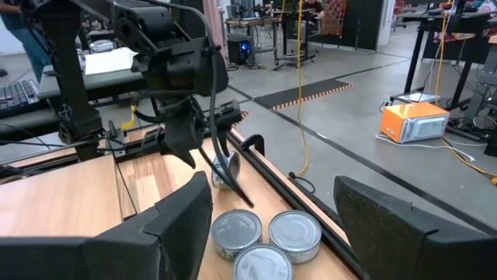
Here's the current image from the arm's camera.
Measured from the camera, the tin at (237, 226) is 430 millimeters away.
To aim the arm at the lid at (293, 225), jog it 59 millimeters right and 223 millimeters down.
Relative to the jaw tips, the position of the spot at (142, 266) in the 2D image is lower.
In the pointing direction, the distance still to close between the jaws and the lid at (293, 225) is 250 millimeters.
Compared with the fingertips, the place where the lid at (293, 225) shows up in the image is lower.
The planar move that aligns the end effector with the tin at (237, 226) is 36 millimeters left and 230 millimeters down.
